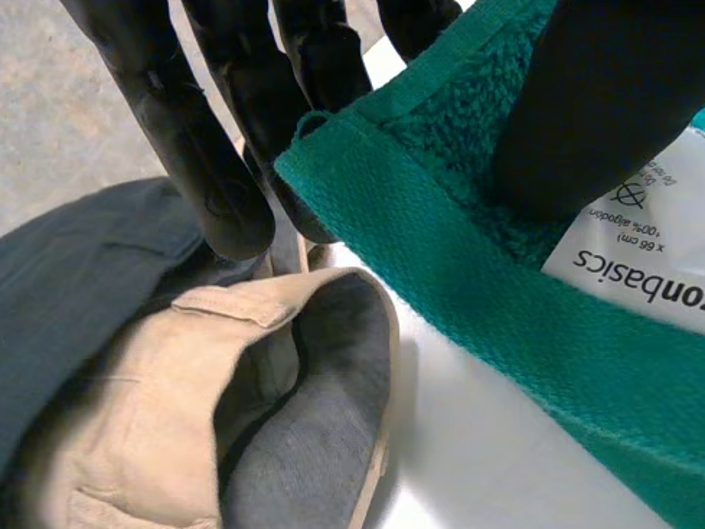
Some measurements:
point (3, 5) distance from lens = 0.539 metres.
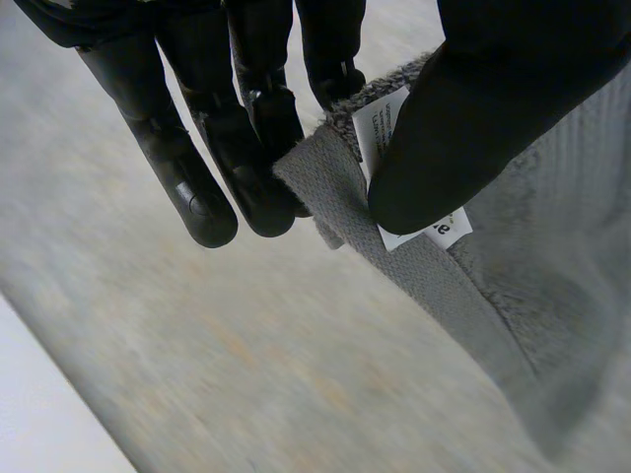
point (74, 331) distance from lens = 0.637 metres.
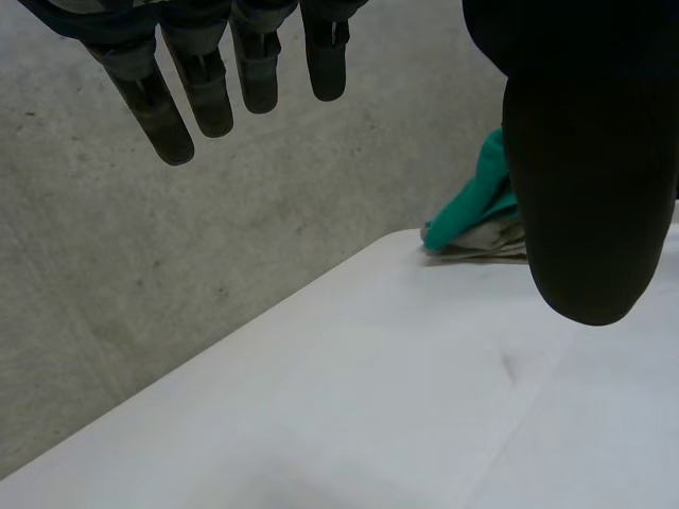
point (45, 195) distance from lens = 0.574 metres.
